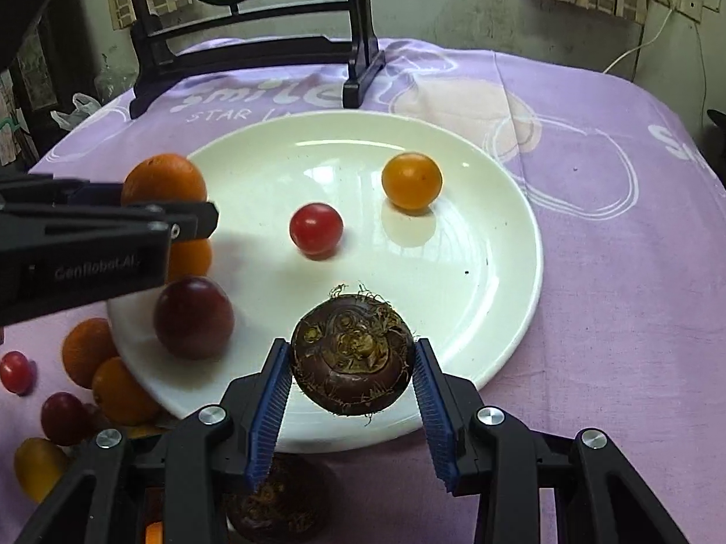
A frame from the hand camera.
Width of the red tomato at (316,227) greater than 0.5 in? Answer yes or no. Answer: yes
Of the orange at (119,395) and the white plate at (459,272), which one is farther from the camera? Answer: white plate
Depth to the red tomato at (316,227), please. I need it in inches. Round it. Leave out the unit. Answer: 8
